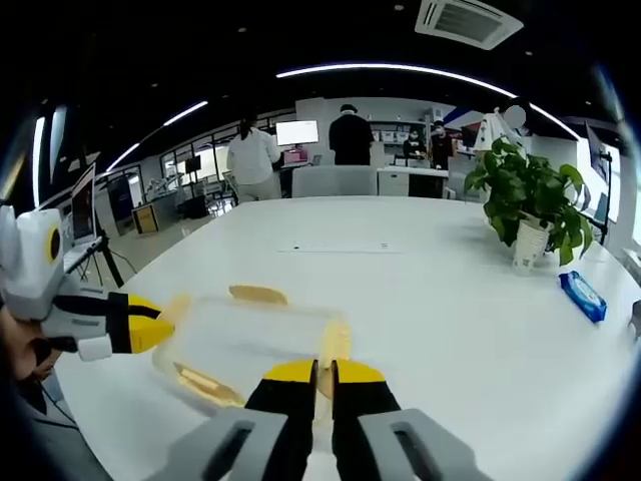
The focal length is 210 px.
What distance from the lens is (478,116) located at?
99.88 inches

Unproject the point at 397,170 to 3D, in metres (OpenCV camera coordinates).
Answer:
(0.845, -0.979, 2.133)

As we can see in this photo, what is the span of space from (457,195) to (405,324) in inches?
62.84

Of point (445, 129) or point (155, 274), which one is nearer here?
point (155, 274)

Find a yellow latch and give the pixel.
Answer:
[334, 346]

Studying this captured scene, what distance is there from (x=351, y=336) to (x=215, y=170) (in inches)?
187.03

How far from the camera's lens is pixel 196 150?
3.843m

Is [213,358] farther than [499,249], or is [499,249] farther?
[499,249]

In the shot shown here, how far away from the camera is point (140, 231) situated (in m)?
3.515

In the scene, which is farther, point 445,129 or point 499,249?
point 445,129

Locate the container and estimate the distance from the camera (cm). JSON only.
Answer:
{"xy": [245, 335], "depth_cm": 23.9}

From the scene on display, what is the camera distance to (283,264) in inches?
17.61

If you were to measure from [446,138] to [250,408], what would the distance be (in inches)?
145.99

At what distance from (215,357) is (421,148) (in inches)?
132.80

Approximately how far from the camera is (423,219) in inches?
25.67

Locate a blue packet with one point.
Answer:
(583, 296)

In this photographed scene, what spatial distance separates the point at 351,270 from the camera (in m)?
0.408

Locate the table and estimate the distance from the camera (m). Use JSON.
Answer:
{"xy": [421, 291], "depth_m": 0.328}

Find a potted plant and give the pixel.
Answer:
[526, 215]

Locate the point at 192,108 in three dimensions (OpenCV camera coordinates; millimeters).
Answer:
(-2447, -2828, 2693)

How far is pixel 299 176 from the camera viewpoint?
1.006 m

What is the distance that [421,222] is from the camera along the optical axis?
62.5cm
